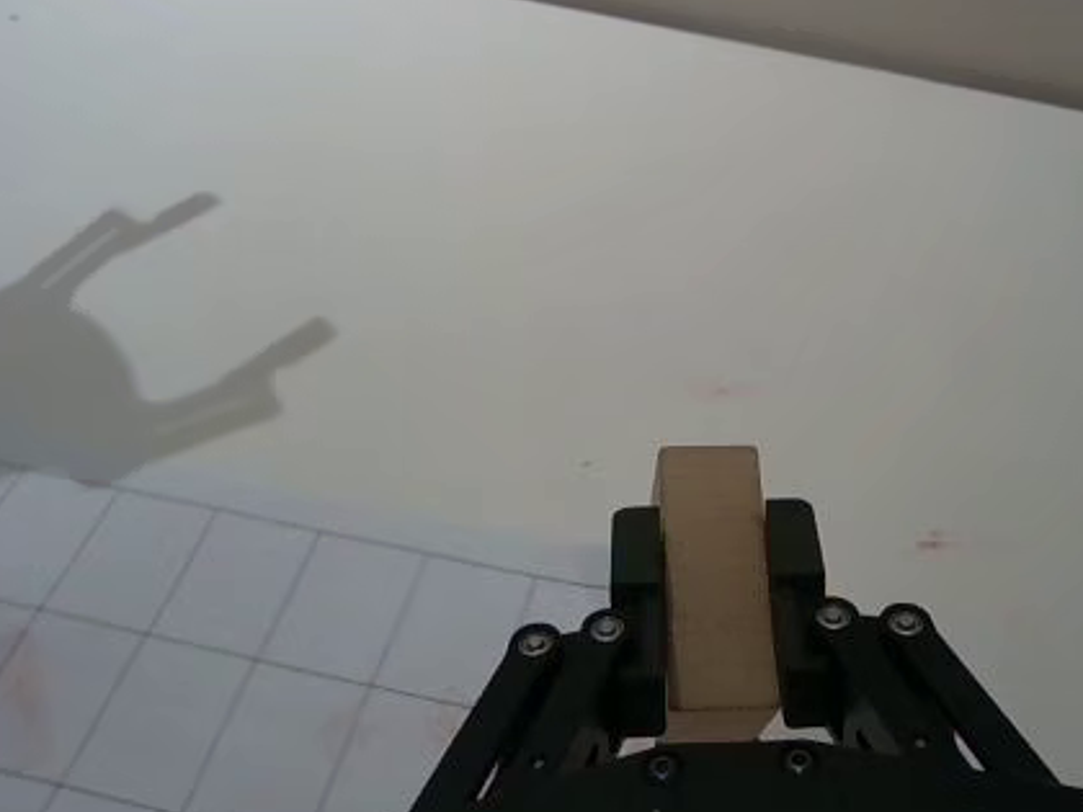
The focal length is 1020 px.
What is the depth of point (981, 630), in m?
0.278
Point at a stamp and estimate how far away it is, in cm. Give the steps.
Position in the image: (710, 596)
Endpoints: (666, 595), (766, 589)
Size in the image = √((766 - 666)² + (595 - 589)²) = 100 px
Real size ≈ 1.6 cm
Distance from the camera = focal length · real size / size in the image = 1020 · 1.6 / 100 = 16.3 cm
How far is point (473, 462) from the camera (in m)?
0.309
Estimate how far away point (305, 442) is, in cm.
31.3
